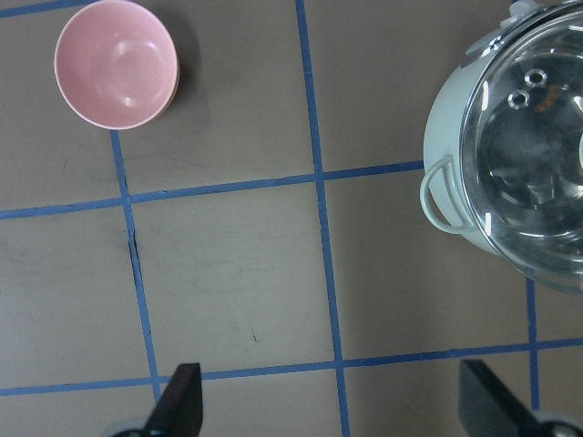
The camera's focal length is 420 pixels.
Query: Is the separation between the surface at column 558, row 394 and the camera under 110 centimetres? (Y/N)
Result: Y
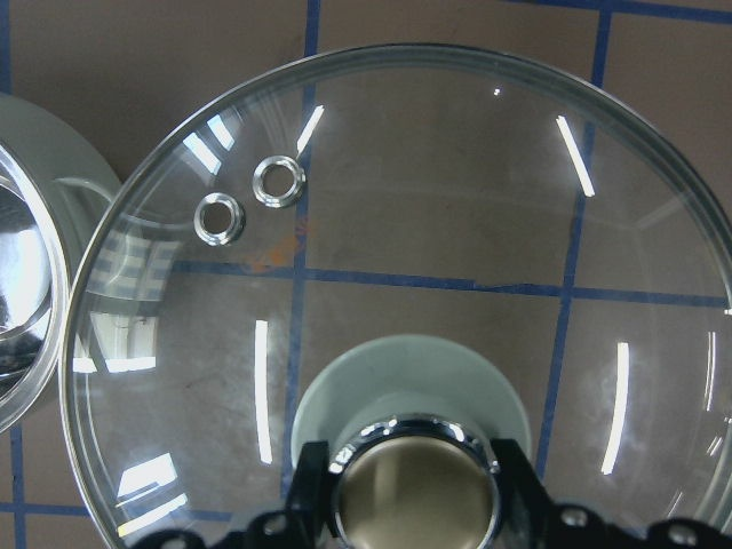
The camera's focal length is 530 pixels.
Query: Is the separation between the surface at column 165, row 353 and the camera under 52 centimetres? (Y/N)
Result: Y
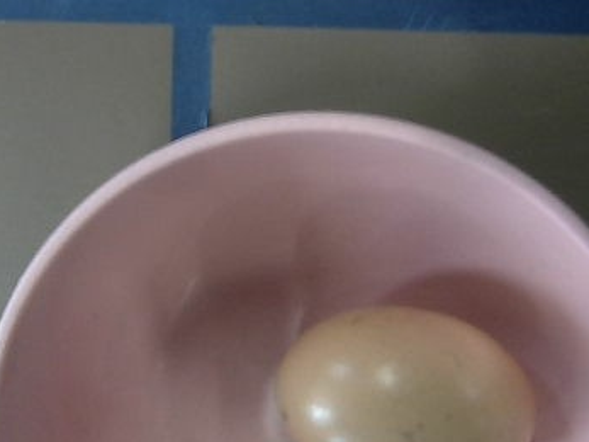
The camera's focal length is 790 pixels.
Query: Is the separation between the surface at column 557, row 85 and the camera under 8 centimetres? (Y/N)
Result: N
